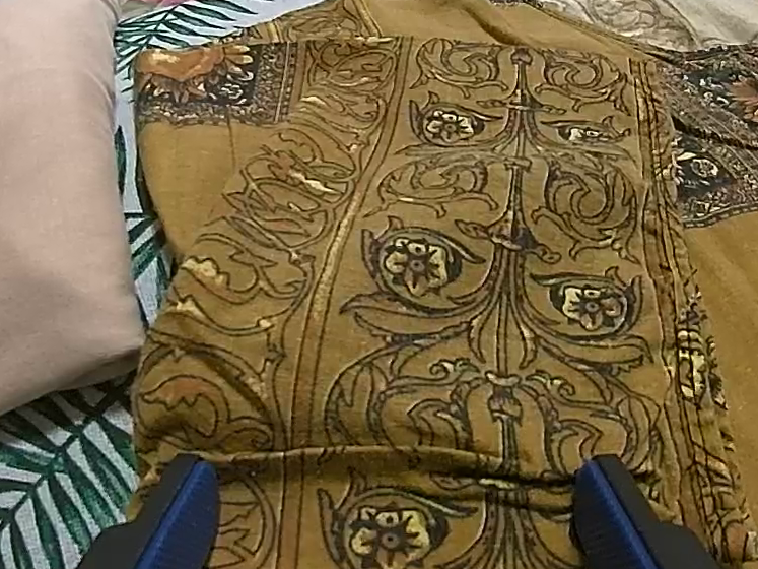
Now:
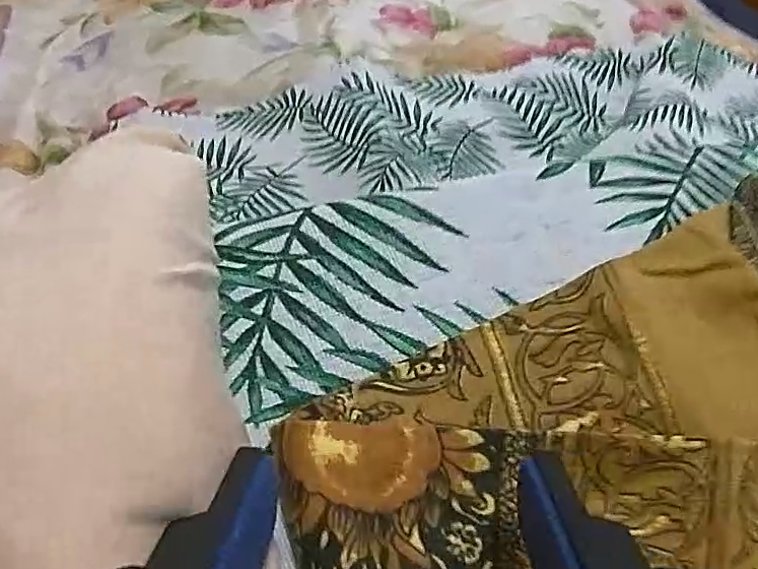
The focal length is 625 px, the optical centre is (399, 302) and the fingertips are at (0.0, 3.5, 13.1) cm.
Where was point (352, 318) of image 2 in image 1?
[193, 34]
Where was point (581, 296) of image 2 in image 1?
[331, 3]
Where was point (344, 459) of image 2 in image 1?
[168, 61]
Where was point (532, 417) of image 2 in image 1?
[283, 40]
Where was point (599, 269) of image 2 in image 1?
out of view
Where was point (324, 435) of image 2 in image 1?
[158, 53]
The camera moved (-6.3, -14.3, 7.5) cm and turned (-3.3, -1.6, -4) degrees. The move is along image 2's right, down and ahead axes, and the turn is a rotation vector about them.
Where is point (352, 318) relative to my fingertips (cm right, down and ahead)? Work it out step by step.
In image 1: (193, 34)
Lens distortion: too large to triangulate
Depth ≈ 17.2 cm
Right of the camera = (x − centre x) × depth / focal length = (352 − 399) × 17.2 / 625 = -1.3 cm
Down from the camera = (y − centre y) × depth / focal length = (318 − 302) × 17.2 / 625 = 0.4 cm
From the fingertips = (right, down, depth) − fingertips = (-1.3, 0.4, 17.2) − (0.0, 3.5, 13.1) = (-1.3, -3.1, 4.1) cm
Would closing now pinch that exact spot? no
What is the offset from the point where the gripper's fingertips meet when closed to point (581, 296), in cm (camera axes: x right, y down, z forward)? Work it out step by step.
In image 1: (331, 3)
Lens distortion: too large to triangulate
Depth ≈ 16.6 cm
Right of the camera ≈ 5.0 cm
Down from the camera ≈ -0.2 cm
From the fingertips = (right, down, depth) − fingertips = (5.0, -0.2, 16.6) − (0.0, 3.5, 13.1) = (5.0, -3.7, 3.5) cm
Would closing now pinch that exact spot? no
